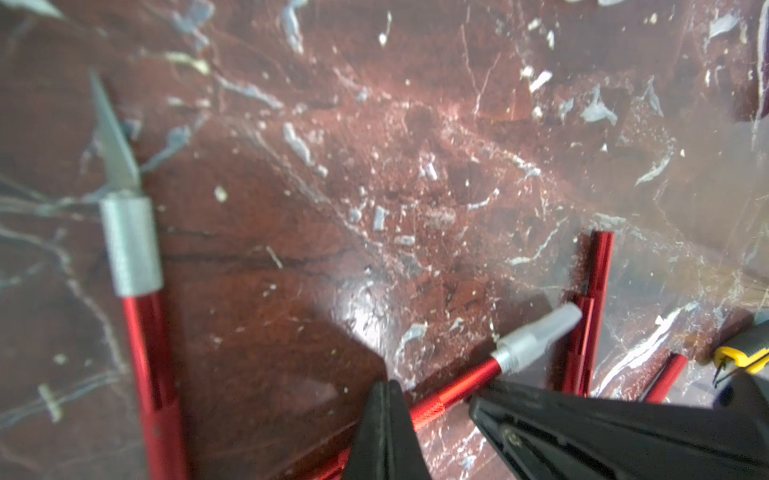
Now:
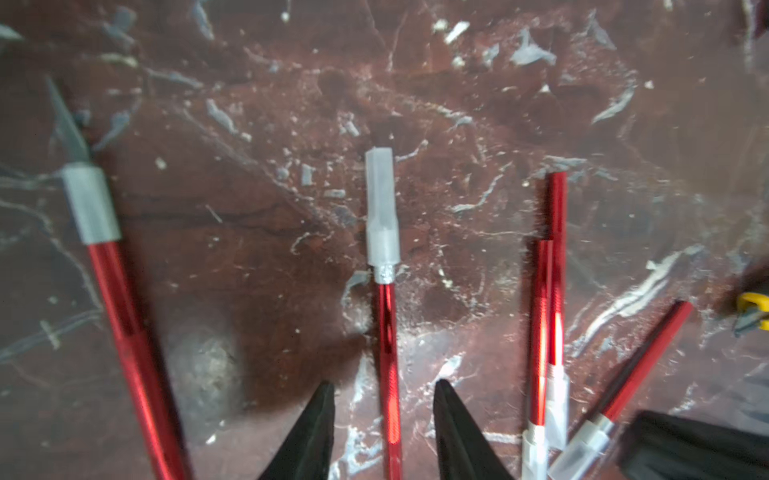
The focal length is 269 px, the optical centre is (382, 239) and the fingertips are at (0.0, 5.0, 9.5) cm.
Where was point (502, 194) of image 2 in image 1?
[555, 248]
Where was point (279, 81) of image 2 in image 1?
[366, 111]
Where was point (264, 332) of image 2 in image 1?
[310, 392]
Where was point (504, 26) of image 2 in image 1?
[581, 81]
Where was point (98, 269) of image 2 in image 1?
[133, 328]
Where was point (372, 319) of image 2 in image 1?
[421, 376]
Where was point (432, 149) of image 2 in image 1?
[501, 199]
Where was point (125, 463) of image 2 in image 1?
out of view
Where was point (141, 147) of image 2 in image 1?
[200, 173]
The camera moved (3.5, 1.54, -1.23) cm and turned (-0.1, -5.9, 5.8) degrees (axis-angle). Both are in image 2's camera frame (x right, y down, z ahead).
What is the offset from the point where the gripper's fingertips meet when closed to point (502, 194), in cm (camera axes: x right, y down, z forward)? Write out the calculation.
Match in image 1: (555, 248)
Lens distortion: small
Without the rotation = (555, 248) rotated by (0.1, 5.9, -5.8) degrees = (597, 228)
Disparity in x = 597 - 502 = 95 px
Pixels from centre = 597 - 382 = 215 px
Depth = (focal length * move right - pixels from centre * move ahead) / disparity = (269 * 3.5 - 215 * (-1.23)) / 95 = (941.5 - (-264.45)) / 95 = 1205.95 / 95 = 12.7 cm
Right of the camera = (x - centre x) * depth / focal length = (502 - 382) * 12.7 / 269 = 5.7 cm
Down from the camera = (y - centre y) * depth / focal length = (194 - 239) * 12.7 / 269 = -2.1 cm
From the fingertips = (right, down, depth) - fingertips = (5.7, -2.1, 12.7) - (0.0, 5.0, 9.5) = (5.7, -7.1, 3.2) cm
Would closing now pinch that exact spot? no
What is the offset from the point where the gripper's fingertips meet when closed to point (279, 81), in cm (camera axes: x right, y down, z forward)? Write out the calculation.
Match in image 1: (366, 111)
Lens distortion: small
Without the rotation = (366, 111) rotated by (0.1, 5.9, -5.8) degrees = (381, 112)
Disparity in x = 381 - 279 = 102 px
Pixels from centre = 381 - 382 = -1 px
Depth = (focal length * move right - pixels from centre * move ahead) / disparity = (269 * 3.5 - (-1) * (-1.23)) / 102 = (941.5 - 1.23) / 102 = 940.27 / 102 = 9.2 cm
Right of the camera: about -3.5 cm
Down from the camera: about -5.1 cm
From the fingertips = (right, down, depth) - fingertips = (-3.5, -5.1, 9.2) - (0.0, 5.0, 9.5) = (-3.5, -10.1, -0.3) cm
Would closing now pinch that exact spot? no
